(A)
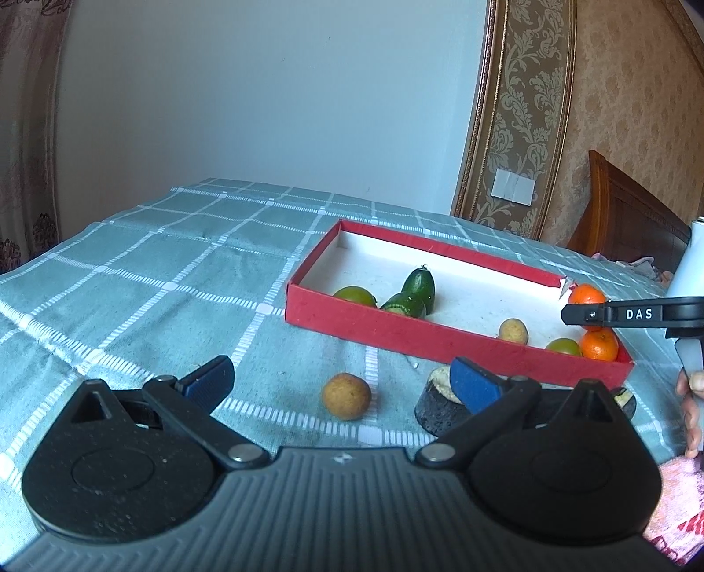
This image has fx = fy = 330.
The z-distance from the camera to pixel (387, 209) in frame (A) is 651 millimetres.
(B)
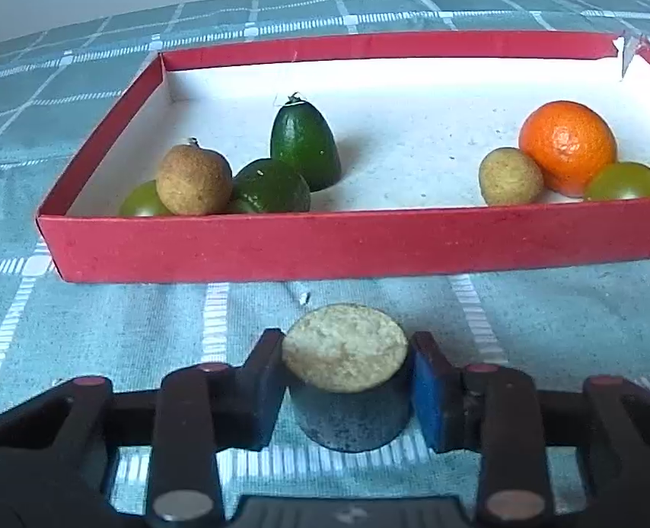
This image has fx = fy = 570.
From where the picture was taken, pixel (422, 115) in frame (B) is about 306 millimetres away.
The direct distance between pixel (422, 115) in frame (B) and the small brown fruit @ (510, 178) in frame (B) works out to 106 millimetres.
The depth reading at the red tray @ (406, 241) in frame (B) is 192 millimetres.
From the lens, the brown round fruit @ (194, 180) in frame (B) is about 186 millimetres away.
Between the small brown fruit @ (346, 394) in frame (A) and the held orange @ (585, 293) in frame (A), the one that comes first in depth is the small brown fruit.
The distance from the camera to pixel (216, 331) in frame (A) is 222 millimetres.
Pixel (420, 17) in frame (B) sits 479 millimetres from the camera.
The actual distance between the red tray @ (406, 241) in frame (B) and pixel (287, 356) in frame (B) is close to 72 millimetres.
